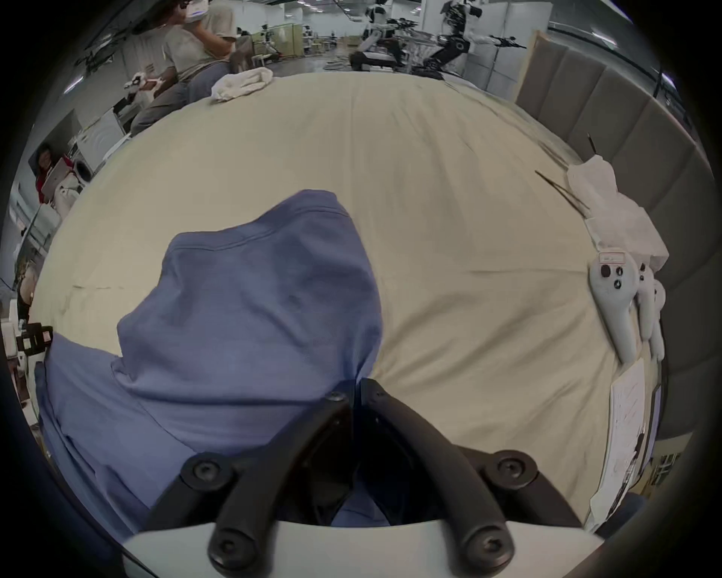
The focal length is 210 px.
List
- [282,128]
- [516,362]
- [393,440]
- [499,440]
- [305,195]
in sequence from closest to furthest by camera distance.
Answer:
[393,440] → [499,440] → [516,362] → [305,195] → [282,128]

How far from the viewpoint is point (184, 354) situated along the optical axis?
0.338 feet

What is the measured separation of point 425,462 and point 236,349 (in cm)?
11.3

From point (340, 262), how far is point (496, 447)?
152 millimetres

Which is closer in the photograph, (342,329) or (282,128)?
(342,329)

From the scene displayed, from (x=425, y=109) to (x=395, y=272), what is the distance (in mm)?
334

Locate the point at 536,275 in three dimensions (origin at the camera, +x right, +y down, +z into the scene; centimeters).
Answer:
(14.6, -1.2, 13.9)

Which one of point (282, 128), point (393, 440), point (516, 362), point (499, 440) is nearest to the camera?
point (393, 440)

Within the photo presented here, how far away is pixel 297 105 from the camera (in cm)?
25.9

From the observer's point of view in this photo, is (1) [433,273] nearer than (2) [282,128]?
Yes

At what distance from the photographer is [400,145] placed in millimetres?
201

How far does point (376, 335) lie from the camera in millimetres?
115

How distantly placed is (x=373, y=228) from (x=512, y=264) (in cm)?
11.4

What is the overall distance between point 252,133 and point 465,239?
0.965 feet

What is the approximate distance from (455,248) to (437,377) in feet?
0.298

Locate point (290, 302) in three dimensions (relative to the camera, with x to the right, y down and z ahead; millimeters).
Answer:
(-42, 8, 124)

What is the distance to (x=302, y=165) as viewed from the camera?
0.178 meters

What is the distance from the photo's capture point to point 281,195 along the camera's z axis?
159mm

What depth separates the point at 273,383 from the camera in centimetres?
10.5

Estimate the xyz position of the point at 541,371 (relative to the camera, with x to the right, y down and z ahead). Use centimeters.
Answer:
(12.6, 5.8, 10.8)

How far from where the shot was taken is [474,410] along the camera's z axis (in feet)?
0.327

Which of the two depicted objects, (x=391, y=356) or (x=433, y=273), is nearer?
(x=391, y=356)

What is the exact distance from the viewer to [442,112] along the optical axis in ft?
0.878
